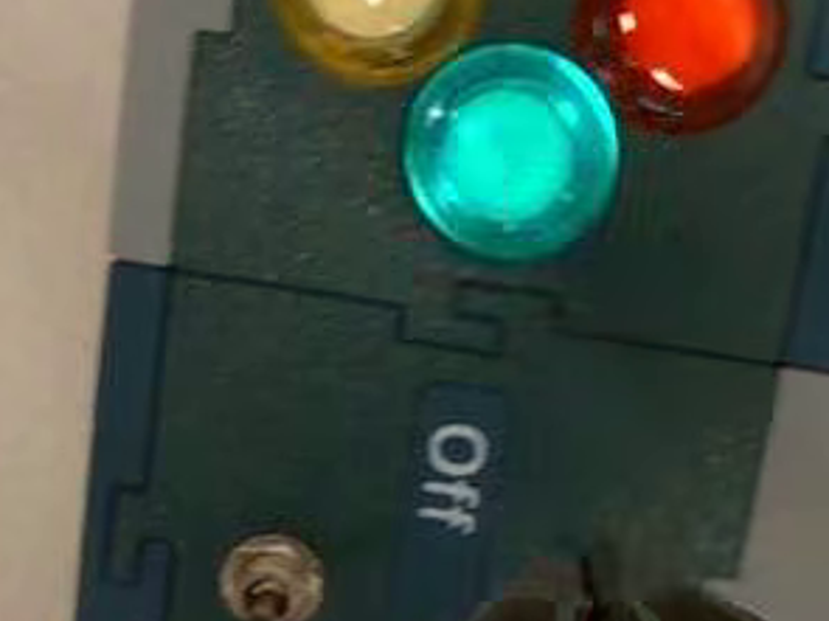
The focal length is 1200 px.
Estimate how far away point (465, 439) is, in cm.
19.7
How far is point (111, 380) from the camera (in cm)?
19.6
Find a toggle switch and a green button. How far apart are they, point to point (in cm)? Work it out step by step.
Toggle switch: at (268, 585), depth ≈ 20.0 cm
Green button: at (510, 144), depth ≈ 18.0 cm
Difference in the image plane ≈ 8.1 cm
Depth difference = 20.0 − 18.0 = 2.0 cm
Distance = √(difference in the image plane² + depth difference²) = √(8.1² + 2.0²) = 8.3 cm
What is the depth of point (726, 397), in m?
0.196
